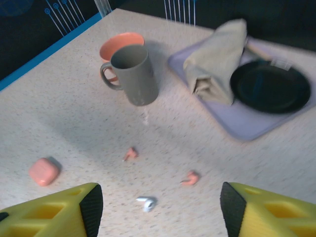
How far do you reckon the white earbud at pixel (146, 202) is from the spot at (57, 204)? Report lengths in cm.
27.8 cm
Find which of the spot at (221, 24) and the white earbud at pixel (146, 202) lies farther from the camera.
The spot at (221, 24)
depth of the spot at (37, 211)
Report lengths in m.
0.068 m
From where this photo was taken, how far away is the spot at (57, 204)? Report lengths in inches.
2.7 in
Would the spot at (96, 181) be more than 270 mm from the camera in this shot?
Yes
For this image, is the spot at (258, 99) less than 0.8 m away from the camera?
Yes
